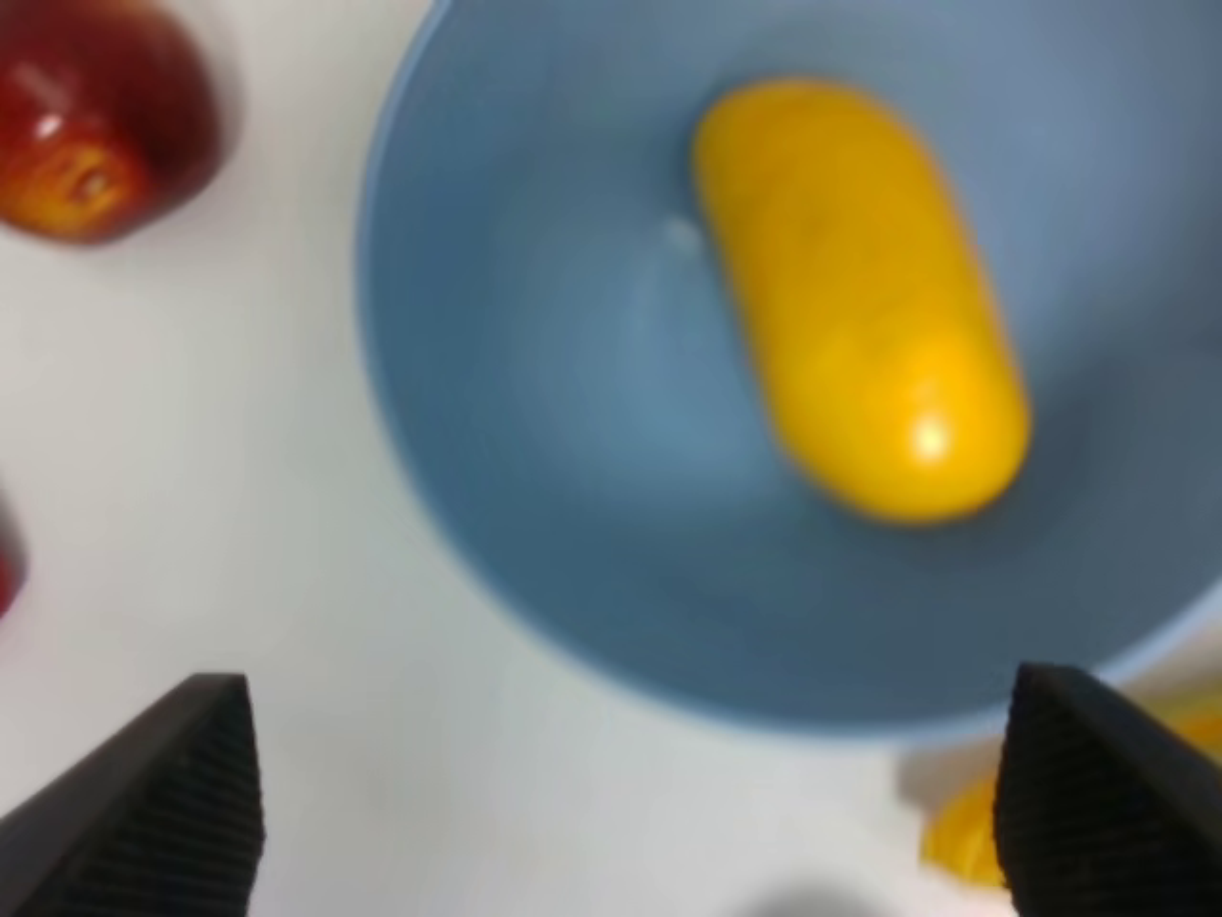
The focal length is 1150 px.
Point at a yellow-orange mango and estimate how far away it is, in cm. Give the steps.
Location: (858, 298)
Edge pixels: (747, 337), (978, 263)
Apparent size = sqrt((978 - 747)^2 + (337 - 263)^2) = 243 px
Physical size: about 5.2 cm
Distance = focal length * physical size / apparent size = 1150 * 5.2 / 243 = 24.6 cm
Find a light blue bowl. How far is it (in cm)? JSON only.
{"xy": [533, 476], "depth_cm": 27.2}
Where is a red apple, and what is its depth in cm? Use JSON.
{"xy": [86, 115], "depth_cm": 31.9}
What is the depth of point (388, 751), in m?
0.34
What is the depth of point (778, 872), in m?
0.31
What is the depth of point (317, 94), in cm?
37.3
